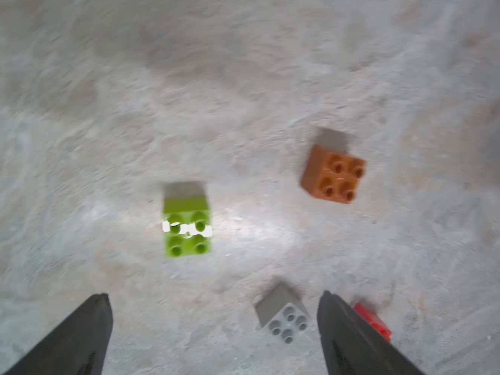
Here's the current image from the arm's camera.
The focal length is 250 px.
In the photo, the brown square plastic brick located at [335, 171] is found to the right of the gripper.
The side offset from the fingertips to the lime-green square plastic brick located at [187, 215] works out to 0.7 inches to the left.
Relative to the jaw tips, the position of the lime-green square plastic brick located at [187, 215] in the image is higher.
